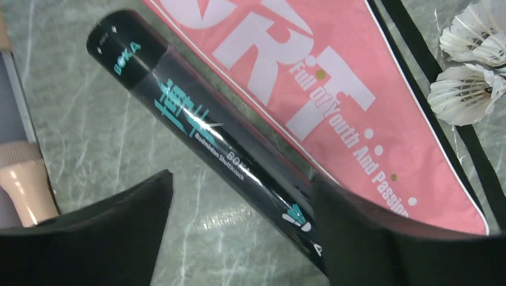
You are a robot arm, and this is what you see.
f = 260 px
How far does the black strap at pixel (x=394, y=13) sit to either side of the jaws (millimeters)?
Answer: I'd say 172 mm right.
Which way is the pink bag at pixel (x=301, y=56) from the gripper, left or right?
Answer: Right, no doubt.
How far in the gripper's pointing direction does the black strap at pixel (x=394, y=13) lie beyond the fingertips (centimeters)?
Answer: 23.2 cm forward.
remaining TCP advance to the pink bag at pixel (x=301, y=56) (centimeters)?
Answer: Roughly 18.3 cm.
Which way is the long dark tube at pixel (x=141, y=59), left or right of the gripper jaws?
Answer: left
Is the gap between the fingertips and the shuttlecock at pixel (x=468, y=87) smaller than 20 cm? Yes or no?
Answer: no
